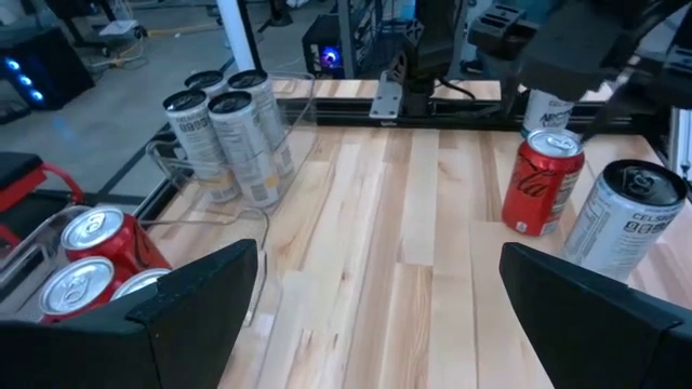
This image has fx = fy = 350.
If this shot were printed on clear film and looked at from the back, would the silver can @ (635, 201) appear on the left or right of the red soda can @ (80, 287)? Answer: Left
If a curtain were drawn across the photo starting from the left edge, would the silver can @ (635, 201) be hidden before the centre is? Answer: No
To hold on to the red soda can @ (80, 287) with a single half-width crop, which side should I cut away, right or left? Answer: Right
